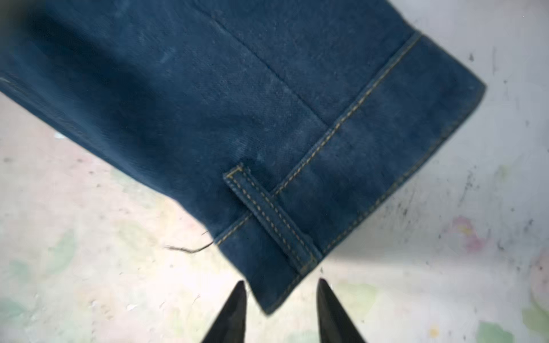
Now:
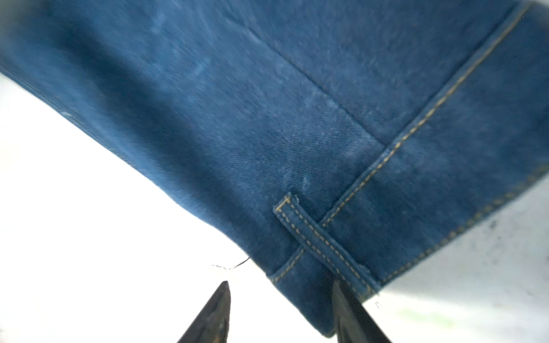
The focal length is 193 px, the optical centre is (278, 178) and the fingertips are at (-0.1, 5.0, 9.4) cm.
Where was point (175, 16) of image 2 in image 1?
[140, 3]
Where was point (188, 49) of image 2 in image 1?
[153, 36]
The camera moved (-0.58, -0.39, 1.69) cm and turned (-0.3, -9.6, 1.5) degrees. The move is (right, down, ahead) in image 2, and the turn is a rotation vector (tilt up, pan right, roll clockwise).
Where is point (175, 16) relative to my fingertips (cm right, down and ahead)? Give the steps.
In image 1: (140, 3)
Lens distortion: small, but non-square pixels can throw off triangulation
Depth ≈ 10.9 cm
Right of the camera ≈ -5.8 cm
Down from the camera ≈ -8.6 cm
From the fingertips = (right, down, depth) - fingertips = (-5.8, -8.6, 10.9) - (-0.1, 5.0, 9.4) = (-5.7, -13.6, 1.5) cm
Between the fingers? no
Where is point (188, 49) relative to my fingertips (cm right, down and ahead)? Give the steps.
In image 1: (153, 36)
Lens distortion: small
Without the rotation = (153, 36) rotated by (0.3, 9.6, -1.5) degrees = (191, 50)
Shift in x = 191 - 188 = 3 px, too small to triangulate
Depth ≈ 10.8 cm
Right of the camera ≈ -5.1 cm
Down from the camera ≈ -6.8 cm
From the fingertips = (right, down, depth) - fingertips = (-5.1, -6.8, 10.8) - (-0.1, 5.0, 9.4) = (-5.0, -11.8, 1.4) cm
Between the fingers? no
